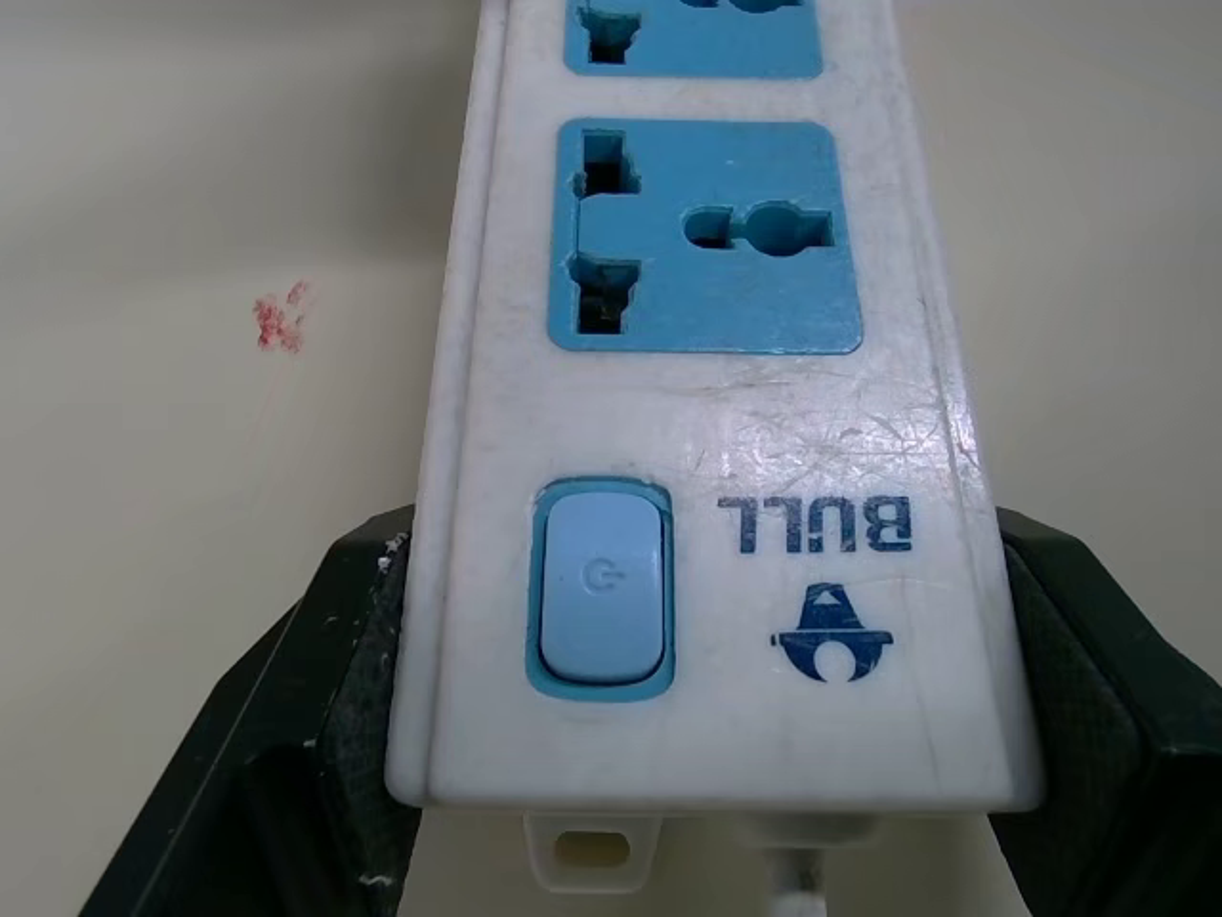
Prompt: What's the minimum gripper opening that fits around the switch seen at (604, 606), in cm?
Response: 1 centimeter.

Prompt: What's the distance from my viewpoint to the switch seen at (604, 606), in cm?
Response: 7 centimeters.

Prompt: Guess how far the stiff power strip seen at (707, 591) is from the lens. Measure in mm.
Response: 70 millimeters.

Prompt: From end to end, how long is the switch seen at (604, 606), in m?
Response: 0.02 meters.

